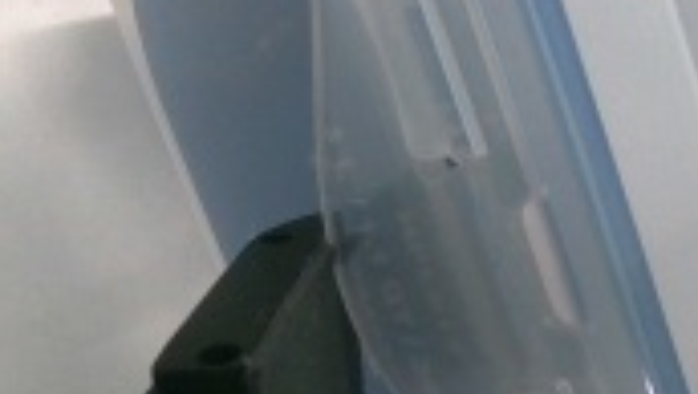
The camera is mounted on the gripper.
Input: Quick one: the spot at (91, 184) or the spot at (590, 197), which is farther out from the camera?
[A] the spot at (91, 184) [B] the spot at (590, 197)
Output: A
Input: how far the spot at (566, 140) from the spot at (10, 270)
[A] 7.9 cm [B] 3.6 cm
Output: A
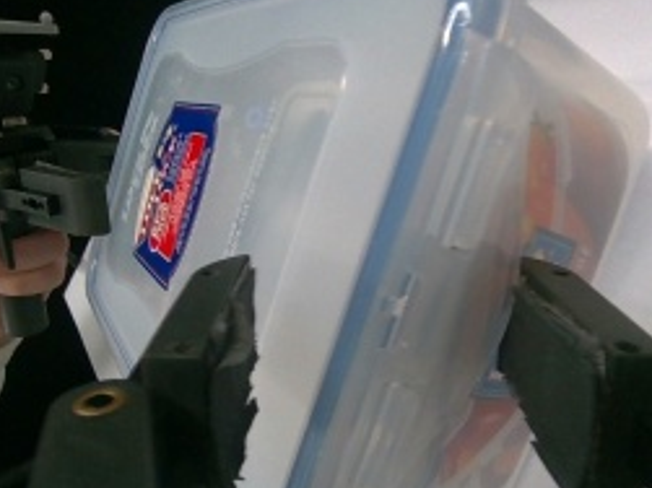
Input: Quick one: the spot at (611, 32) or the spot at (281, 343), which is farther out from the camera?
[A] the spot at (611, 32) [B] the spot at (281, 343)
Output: A
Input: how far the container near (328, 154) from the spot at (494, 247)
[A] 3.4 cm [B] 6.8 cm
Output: A
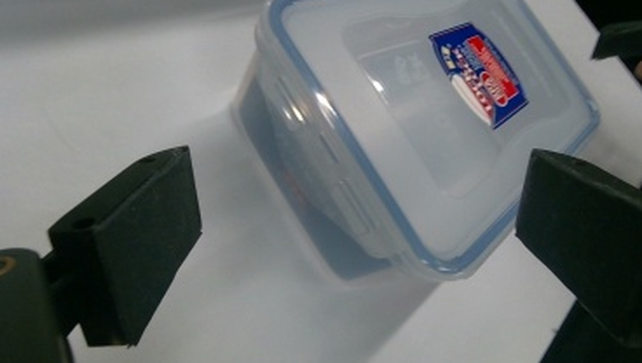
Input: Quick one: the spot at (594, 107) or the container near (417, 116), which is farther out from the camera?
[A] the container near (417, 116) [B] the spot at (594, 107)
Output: B
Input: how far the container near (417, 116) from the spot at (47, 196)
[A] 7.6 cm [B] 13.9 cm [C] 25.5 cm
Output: B
